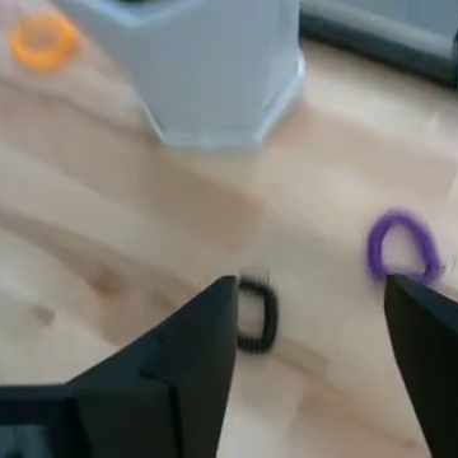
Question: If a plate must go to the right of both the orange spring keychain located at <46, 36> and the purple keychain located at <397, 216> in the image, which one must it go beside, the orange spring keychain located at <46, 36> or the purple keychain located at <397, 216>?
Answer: The purple keychain

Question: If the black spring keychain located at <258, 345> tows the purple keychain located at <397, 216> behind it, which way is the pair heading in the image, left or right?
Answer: Left

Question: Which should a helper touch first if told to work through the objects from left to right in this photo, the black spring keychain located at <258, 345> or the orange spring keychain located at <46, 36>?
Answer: The orange spring keychain

